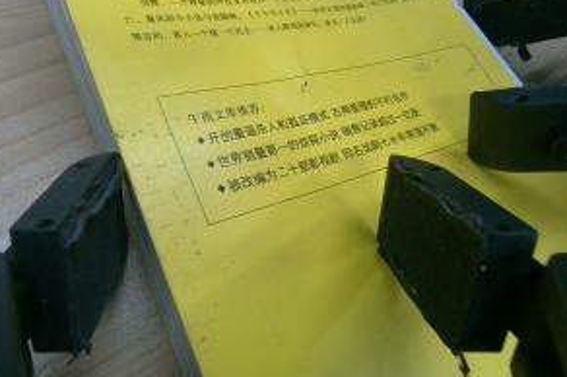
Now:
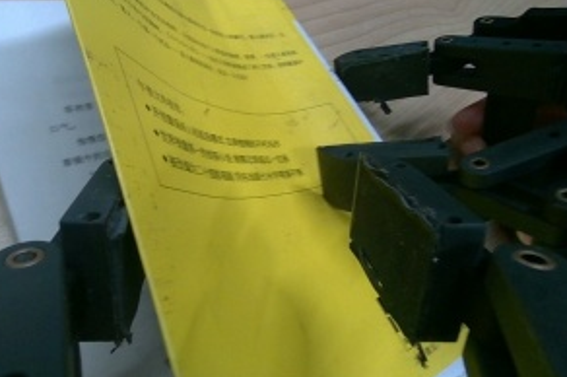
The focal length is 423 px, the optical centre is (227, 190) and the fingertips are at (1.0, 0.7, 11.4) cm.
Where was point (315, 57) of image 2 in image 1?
out of view
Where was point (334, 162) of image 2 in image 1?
[499, 108]
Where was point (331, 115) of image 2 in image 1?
[474, 56]
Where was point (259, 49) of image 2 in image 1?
out of view
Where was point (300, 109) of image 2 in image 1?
[432, 50]
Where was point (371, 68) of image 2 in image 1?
[513, 4]
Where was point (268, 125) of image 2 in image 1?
[393, 74]
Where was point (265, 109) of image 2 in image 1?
[388, 55]
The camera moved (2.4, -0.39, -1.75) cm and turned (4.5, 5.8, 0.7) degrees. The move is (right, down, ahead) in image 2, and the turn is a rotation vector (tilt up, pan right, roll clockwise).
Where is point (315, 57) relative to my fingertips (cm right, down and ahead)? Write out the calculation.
Same point in image 1: out of view, so can't triangulate
Estimated depth ≈ 19.5 cm
Right of the camera = (x − centre x) × depth / focal length = (315 − 227) × 19.5 / 423 = 4.1 cm
Down from the camera = (y − centre y) × depth / focal length = (57 − 190) × 19.5 / 423 = -6.1 cm
From the fingertips = (right, down, depth) − fingertips = (4.1, -6.1, 19.5) − (1.0, 0.7, 11.4) = (3.1, -6.8, 8.1) cm
Would closing now pinch that exact spot? no
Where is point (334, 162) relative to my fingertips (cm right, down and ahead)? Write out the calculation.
Same point in image 1: (499, 108)
Lens distortion: small
Corrected for the turn = (499, 108) rotated by (-4.5, -5.8, -0.7) degrees = (439, 143)
Parallax in x = 439 − 334 = 105 px
Pixels from centre = 439 − 227 = 212 px
Depth = (focal length × move right − pixels from centre × move ahead) / parallax = (423 × 2.4 − 212 × (-1.75)) / 105 = (1015.2 − (-371)) / 105 = 1386.2 / 105 = 13.2 cm
Right of the camera = (x − centre x) × depth / focal length = (334 − 227) × 13.2 / 423 = 3.3 cm
Down from the camera = (y − centre y) × depth / focal length = (162 − 190) × 13.2 / 423 = -0.9 cm
From the fingertips = (right, down, depth) − fingertips = (3.3, -0.9, 13.2) − (1.0, 0.7, 11.4) = (2.3, -1.6, 1.8) cm
Would closing now pinch that exact spot? no
